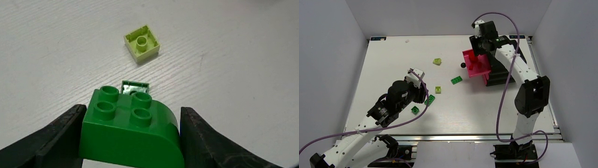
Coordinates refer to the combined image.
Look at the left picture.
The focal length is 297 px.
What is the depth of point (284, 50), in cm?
37.1
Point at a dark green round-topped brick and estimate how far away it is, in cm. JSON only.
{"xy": [131, 131], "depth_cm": 12.1}
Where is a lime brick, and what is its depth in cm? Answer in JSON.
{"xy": [142, 43], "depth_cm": 36.2}
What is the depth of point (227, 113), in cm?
34.9
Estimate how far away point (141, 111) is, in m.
0.13
